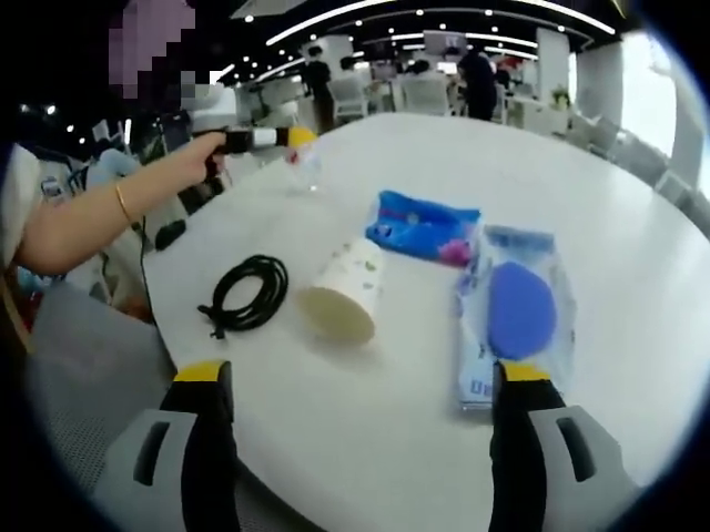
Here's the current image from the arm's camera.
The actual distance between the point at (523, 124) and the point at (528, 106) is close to 0.256 metres.
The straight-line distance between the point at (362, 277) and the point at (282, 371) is 0.114 metres.
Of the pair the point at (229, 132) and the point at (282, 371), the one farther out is the point at (229, 132).
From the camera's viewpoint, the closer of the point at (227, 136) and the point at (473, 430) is the point at (473, 430).
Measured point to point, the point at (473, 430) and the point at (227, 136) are 0.403 metres apart.
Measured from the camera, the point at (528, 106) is 1.735 metres away.
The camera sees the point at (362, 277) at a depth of 0.182 metres.
